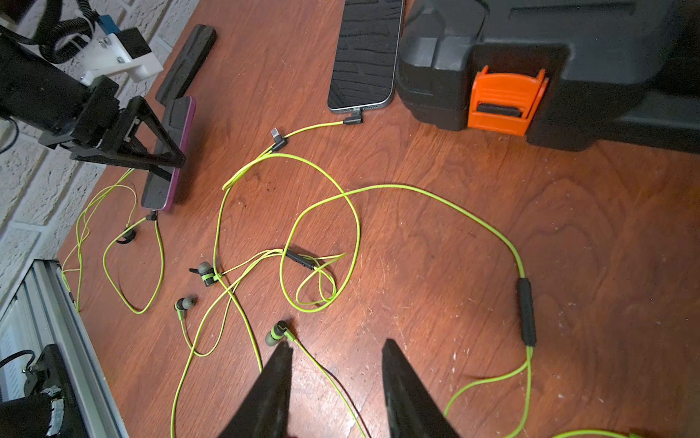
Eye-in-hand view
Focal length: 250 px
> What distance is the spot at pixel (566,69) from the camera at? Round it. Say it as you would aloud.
twelve centimetres
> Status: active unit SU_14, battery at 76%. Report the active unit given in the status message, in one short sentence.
The active unit is SU_14.
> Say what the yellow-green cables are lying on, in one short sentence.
The yellow-green cables are lying on a brown wooden surface.
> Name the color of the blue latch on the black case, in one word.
Orange
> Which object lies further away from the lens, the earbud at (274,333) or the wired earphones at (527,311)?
the earbud
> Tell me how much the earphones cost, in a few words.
Can't tell from the photo.
